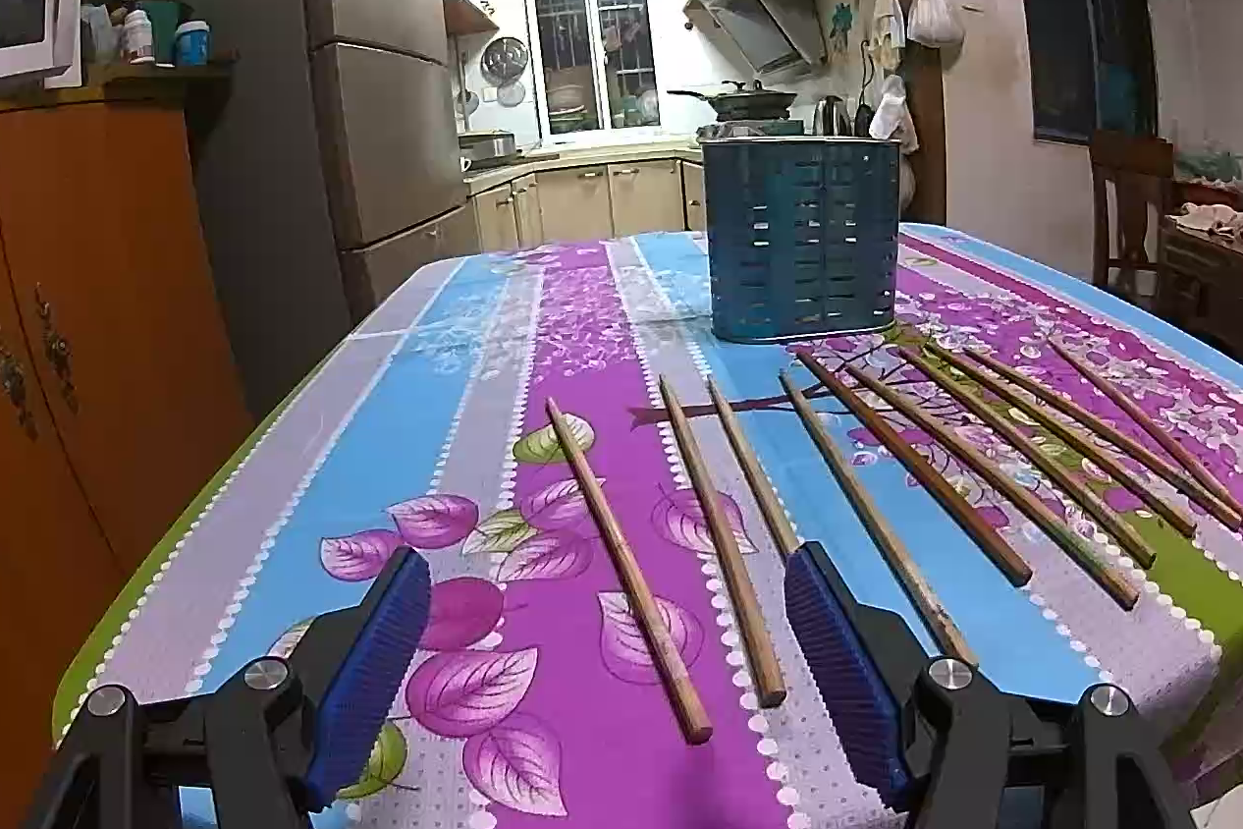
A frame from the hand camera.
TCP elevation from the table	7.0 cm.
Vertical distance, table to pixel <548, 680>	0.0 cm.
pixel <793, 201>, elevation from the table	10.0 cm.
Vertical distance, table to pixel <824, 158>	12.9 cm.
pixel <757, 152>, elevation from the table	13.4 cm.
